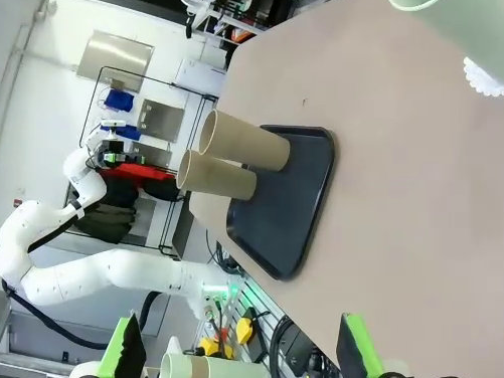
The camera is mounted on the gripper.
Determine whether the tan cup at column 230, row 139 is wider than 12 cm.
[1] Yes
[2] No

2

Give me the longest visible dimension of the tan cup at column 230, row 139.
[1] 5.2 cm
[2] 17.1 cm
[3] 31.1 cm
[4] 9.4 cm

2

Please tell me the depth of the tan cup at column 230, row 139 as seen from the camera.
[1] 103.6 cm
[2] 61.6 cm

2

